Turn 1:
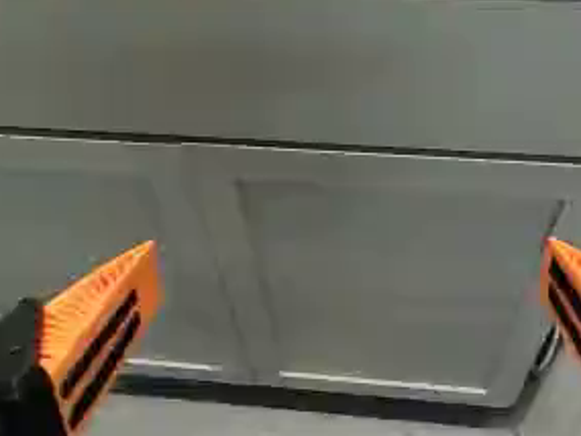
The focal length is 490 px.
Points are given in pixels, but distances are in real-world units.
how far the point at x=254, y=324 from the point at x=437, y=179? 375 mm
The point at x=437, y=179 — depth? 489 mm
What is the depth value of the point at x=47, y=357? 136 mm
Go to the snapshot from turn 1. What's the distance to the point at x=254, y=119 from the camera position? 473 mm
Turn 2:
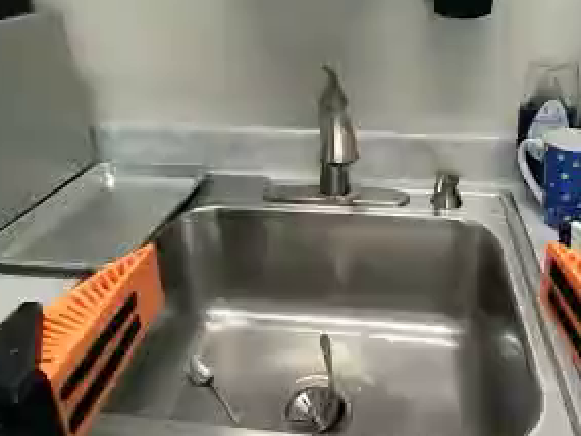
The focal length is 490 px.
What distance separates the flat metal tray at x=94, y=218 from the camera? 865 mm
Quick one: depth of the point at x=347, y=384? 801 mm
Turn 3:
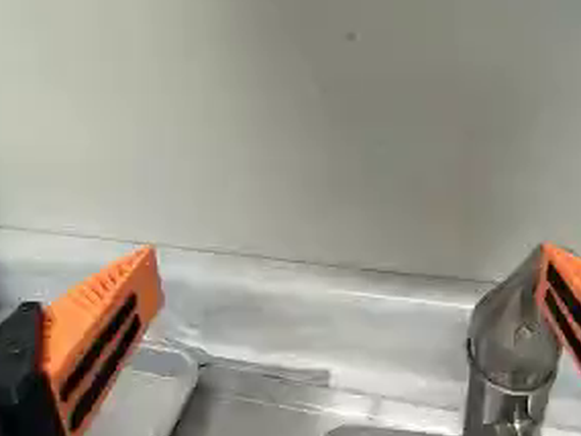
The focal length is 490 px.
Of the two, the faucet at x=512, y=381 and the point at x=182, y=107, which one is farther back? The point at x=182, y=107
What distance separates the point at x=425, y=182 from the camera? 339 mm
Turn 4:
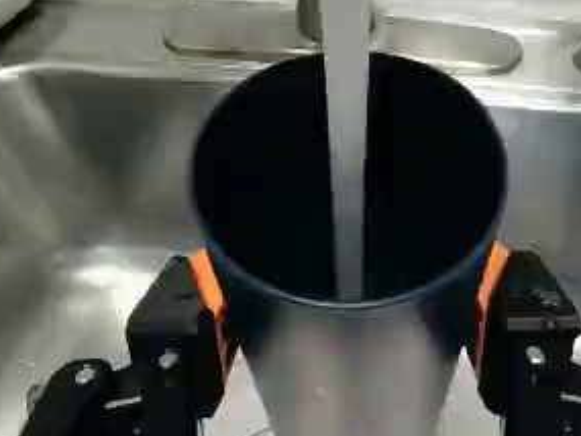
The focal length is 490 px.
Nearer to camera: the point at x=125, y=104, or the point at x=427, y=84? The point at x=427, y=84
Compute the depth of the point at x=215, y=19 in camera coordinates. 373 mm
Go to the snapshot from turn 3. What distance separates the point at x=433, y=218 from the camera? 360 mm
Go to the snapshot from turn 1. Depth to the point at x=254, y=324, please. 742 mm
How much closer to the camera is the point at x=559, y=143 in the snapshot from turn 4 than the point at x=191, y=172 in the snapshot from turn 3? 104 mm
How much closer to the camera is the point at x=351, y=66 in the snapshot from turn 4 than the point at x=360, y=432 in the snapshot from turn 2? 624 mm
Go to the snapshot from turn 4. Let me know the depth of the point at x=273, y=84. 134 mm
